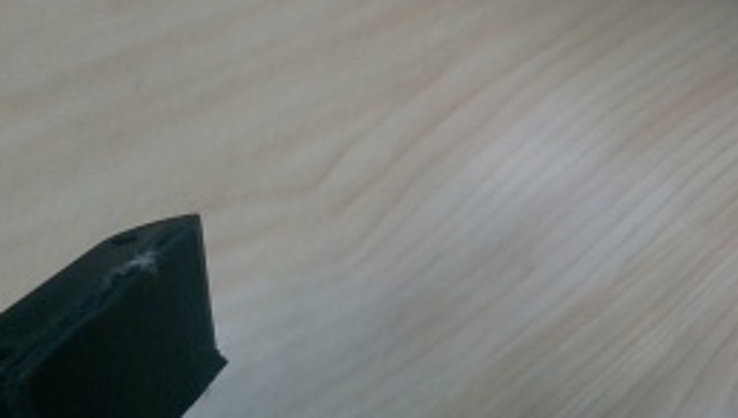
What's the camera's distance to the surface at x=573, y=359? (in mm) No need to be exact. 152 mm
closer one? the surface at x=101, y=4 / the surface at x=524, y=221 the surface at x=524, y=221
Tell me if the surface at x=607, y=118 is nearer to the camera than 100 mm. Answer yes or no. no
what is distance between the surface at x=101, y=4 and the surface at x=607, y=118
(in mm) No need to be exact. 188 mm
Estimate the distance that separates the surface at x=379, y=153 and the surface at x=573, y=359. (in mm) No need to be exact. 84 mm
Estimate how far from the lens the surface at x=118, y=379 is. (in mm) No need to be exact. 72 mm
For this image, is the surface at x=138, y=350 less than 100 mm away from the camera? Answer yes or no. yes
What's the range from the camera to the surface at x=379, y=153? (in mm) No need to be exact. 193 mm
